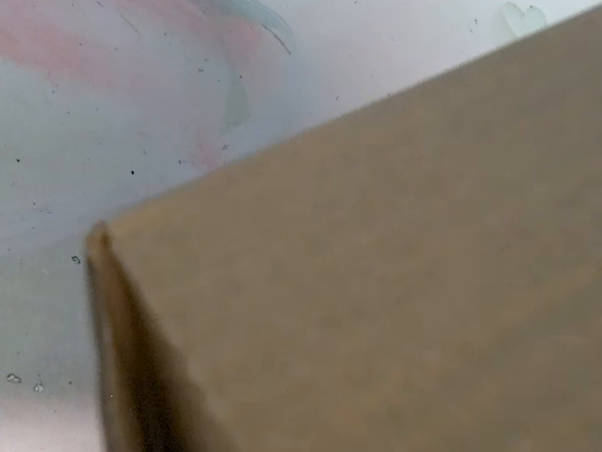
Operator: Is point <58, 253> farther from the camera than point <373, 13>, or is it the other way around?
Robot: Point <373, 13>
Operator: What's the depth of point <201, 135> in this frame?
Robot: 26.8 centimetres
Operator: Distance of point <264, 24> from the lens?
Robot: 30.5 centimetres
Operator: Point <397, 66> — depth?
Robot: 33.6 centimetres
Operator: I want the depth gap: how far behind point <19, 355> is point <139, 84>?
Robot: 6.1 centimetres
